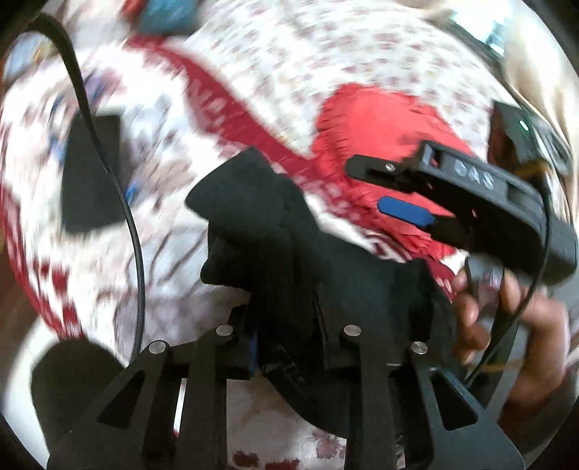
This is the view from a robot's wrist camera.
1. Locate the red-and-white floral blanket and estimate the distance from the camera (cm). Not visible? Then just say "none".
163,152, 26.8 centimeters
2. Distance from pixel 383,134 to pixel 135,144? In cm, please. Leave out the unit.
39.5
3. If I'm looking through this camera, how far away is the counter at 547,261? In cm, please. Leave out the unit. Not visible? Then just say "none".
none
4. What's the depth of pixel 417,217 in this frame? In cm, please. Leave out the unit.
18.0
